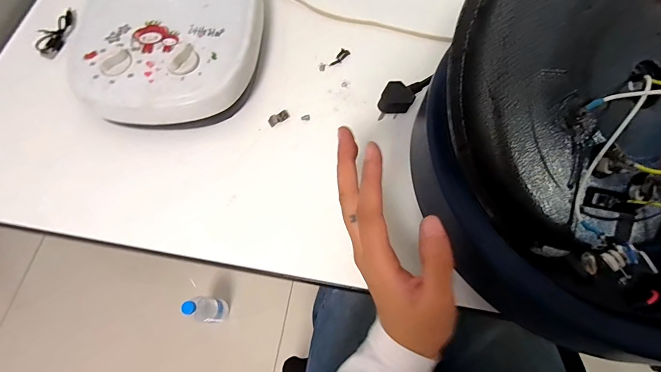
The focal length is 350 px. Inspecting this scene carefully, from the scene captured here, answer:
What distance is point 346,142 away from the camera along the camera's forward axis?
24.0 cm

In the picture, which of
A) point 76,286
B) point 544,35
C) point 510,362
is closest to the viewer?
point 544,35

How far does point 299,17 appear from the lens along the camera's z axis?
0.417 m

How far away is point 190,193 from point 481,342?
1.350 ft

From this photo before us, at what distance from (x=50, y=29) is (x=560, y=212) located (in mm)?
552

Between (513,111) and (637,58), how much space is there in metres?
0.102

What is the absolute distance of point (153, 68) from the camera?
1.091 ft

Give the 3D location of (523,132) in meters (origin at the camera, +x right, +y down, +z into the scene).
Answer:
(0.122, -0.034, 0.220)

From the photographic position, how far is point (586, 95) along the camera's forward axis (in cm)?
22.5

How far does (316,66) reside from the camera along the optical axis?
39.3 centimetres

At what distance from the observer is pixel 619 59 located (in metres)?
0.230

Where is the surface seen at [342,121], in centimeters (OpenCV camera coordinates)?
(1.3, -6.8, 36.4)

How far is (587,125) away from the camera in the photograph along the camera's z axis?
228mm

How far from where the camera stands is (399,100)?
1.114ft

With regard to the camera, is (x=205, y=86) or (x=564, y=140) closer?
(x=564, y=140)

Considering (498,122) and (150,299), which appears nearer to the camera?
(498,122)

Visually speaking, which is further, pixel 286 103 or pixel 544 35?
pixel 286 103

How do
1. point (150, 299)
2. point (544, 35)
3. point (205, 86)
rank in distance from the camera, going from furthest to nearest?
point (150, 299)
point (205, 86)
point (544, 35)

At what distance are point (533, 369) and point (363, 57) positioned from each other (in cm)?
43.8

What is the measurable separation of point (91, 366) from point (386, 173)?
1357 mm

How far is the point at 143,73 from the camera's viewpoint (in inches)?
13.00

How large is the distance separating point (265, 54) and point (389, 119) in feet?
0.526

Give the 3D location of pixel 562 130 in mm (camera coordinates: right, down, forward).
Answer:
(150, -36, 224)
